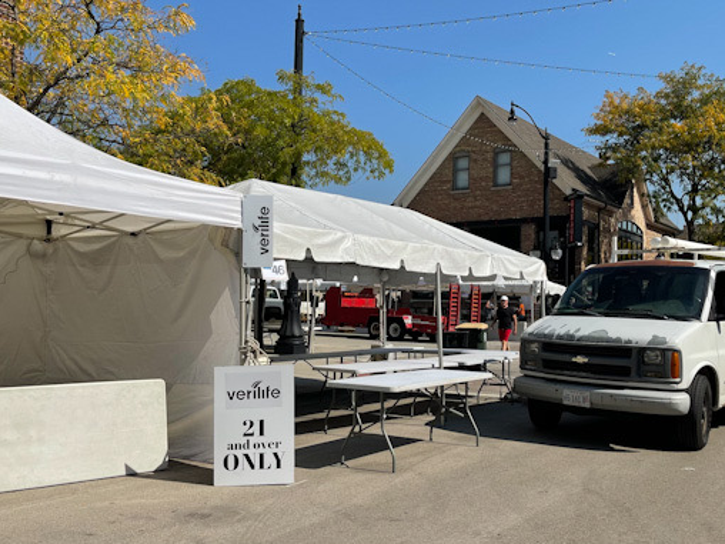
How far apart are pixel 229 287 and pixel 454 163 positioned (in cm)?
3019

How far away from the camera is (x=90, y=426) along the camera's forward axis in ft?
21.6

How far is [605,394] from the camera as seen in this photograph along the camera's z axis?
7847mm

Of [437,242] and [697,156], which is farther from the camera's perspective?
[697,156]

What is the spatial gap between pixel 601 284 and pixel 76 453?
20.4 ft

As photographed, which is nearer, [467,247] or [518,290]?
[467,247]

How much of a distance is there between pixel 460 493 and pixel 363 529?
1263 mm

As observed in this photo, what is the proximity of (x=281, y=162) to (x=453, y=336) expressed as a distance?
24.8 feet

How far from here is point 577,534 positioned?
16.8 feet

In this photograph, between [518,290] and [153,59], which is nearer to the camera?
[153,59]

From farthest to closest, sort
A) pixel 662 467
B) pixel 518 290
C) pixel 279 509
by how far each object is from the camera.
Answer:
1. pixel 518 290
2. pixel 662 467
3. pixel 279 509

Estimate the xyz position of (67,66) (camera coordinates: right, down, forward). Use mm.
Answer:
(-4861, -3398, 12769)

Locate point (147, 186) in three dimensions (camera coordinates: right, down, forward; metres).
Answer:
(-1.90, -0.76, 6.82)

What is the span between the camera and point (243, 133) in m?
21.0

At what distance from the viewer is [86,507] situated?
18.8ft

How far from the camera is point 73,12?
13.4 m

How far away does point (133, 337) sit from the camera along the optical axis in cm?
914

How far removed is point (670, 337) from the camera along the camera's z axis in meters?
7.68

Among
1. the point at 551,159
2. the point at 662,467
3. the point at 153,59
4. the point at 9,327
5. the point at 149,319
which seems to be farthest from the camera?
the point at 551,159

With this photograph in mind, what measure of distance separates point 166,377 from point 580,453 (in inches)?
180

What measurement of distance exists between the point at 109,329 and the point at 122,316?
36 centimetres

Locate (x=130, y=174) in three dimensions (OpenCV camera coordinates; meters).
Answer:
(-2.02, -0.85, 6.72)

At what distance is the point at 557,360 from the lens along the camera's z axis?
841 centimetres
